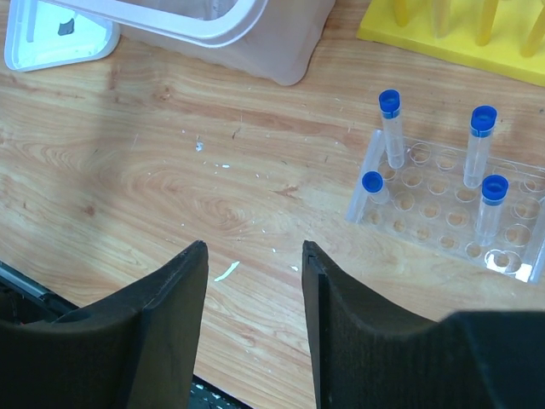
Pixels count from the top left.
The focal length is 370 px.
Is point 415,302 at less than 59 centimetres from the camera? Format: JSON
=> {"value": true}
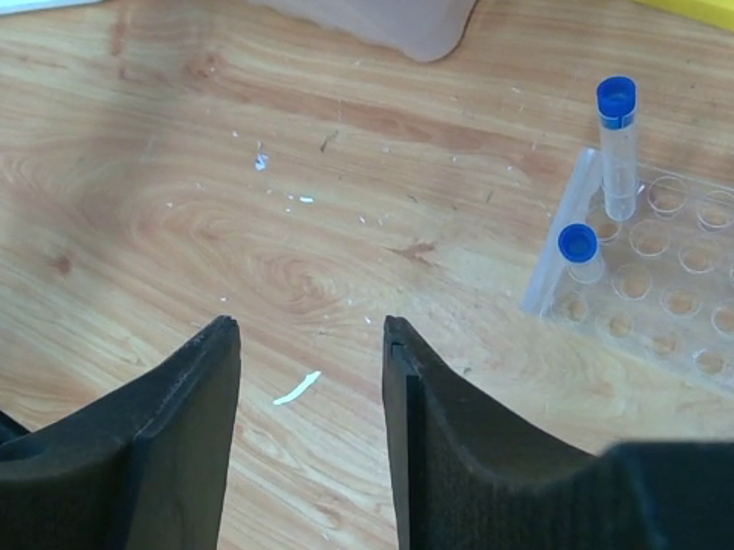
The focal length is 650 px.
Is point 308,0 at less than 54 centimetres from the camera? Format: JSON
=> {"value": true}
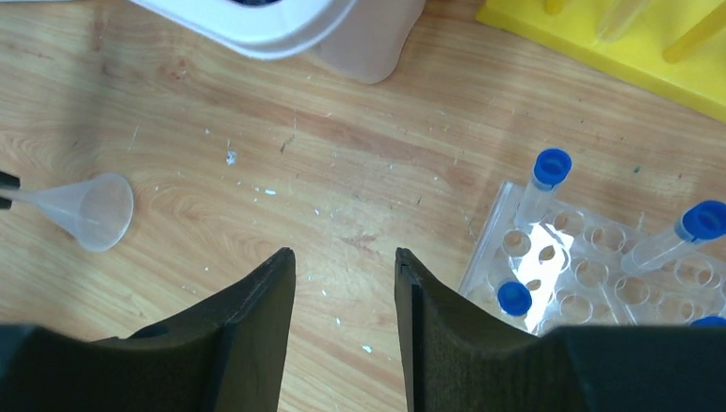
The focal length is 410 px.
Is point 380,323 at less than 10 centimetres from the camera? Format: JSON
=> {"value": false}
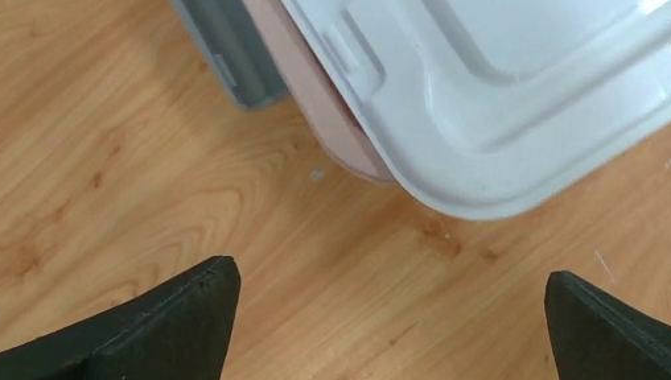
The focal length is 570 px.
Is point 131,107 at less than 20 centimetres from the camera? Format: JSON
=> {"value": false}
